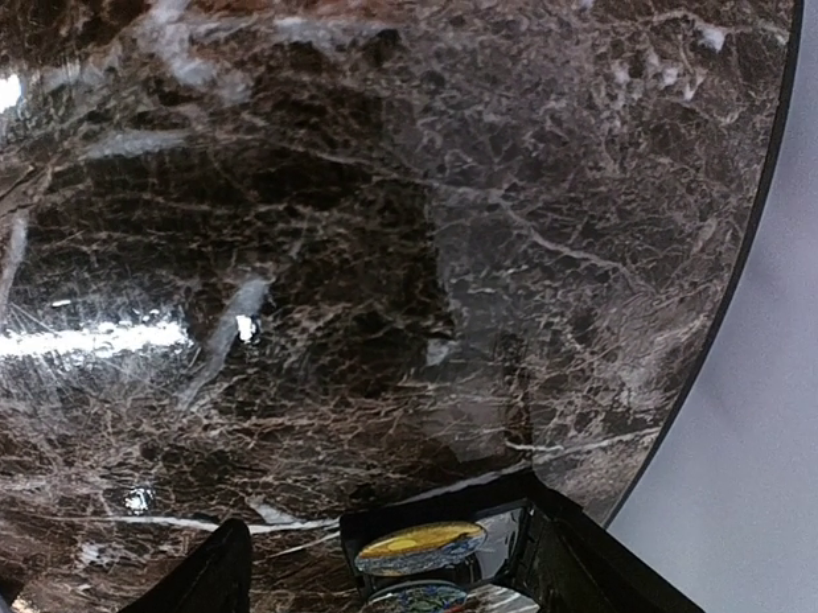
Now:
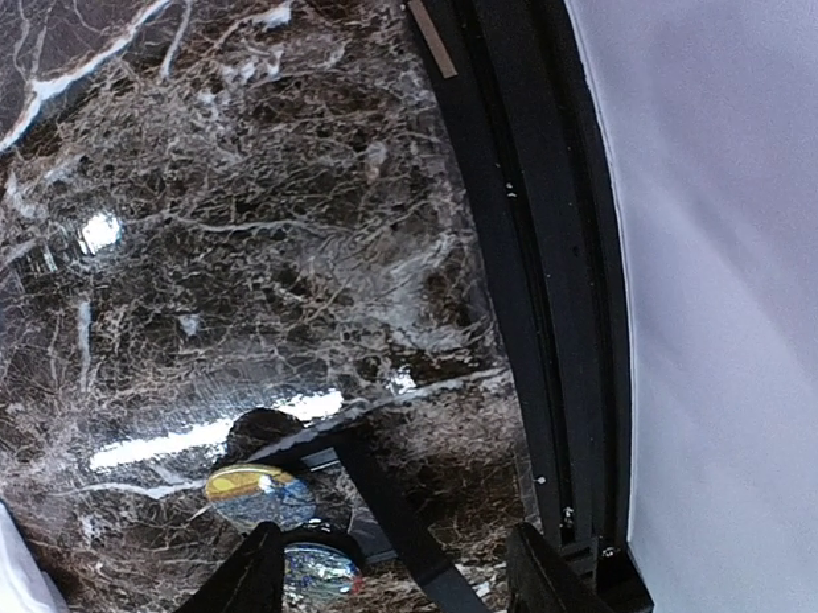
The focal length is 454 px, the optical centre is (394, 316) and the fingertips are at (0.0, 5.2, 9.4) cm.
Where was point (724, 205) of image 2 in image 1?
out of view
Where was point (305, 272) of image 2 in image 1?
[600, 323]
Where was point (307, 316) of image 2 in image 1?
[573, 366]
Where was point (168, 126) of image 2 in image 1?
[561, 76]
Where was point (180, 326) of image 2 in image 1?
[422, 352]
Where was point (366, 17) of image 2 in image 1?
[760, 96]
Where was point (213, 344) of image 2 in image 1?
[454, 380]
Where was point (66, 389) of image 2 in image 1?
[144, 400]
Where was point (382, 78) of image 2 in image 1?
[744, 161]
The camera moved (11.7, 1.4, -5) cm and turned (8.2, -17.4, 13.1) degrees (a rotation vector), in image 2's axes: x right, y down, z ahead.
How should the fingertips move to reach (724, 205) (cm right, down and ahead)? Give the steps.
Match in image 1: out of view, so can't triangulate
Depth ≈ 11.3 cm
Right of the camera ≈ 10.3 cm
Down from the camera ≈ -3.5 cm
Offset = (right, down, depth) − fingertips = (10.3, -3.5, 11.3) − (0.0, 5.2, 9.4) = (10.3, -8.7, 1.9) cm
Between the fingers? no
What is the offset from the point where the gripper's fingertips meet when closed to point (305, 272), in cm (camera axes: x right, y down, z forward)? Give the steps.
Match in image 1: (600, 323)
Lens distortion: small
With the camera's turn undone = (600, 323) rotated by (-8.2, 17.4, -13.1) degrees = (804, 321)
Shift in x = 804 − 305 = 499 px
Pixels from centre = 804 − 394 = 410 px
Depth = (focal length × move right − pixels from centre × move ahead) ÷ shift = (454 × 11.7 − 410 × (-5)) ÷ 499 = (5311.8 − (-2050)) ÷ 499 = 7361.8 ÷ 499 = 14.8 cm
Right of the camera = (x − centre x) × depth ÷ focal length = (305 − 394) × 14.8 ÷ 454 = -2.9 cm
Down from the camera = (y − centre y) × depth ÷ focal length = (272 − 316) × 14.8 ÷ 454 = -1.4 cm
Offset = (right, down, depth) − fingertips = (-2.9, -1.4, 14.8) − (0.0, 5.2, 9.4) = (-2.9, -6.6, 5.4) cm
Between the fingers? no
